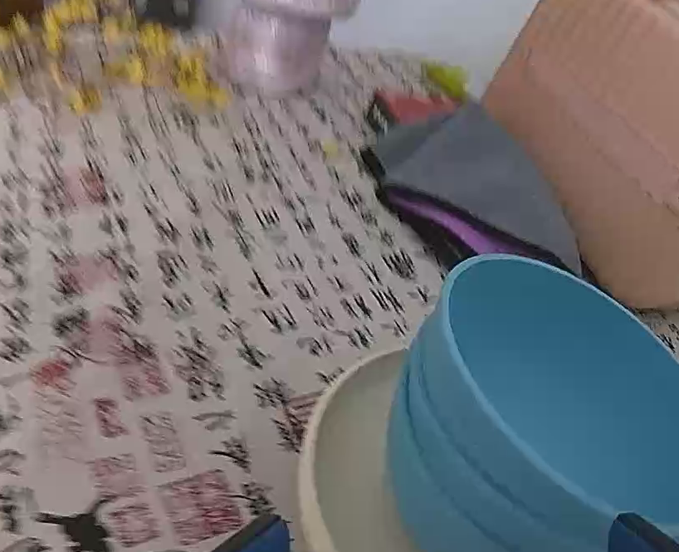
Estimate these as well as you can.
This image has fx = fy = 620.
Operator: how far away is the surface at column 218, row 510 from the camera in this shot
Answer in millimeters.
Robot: 274
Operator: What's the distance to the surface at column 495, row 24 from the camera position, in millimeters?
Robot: 812
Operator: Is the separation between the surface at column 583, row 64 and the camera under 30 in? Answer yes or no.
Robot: Yes.
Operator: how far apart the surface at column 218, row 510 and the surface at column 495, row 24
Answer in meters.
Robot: 0.762
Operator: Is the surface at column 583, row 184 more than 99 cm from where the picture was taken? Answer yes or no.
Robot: No.
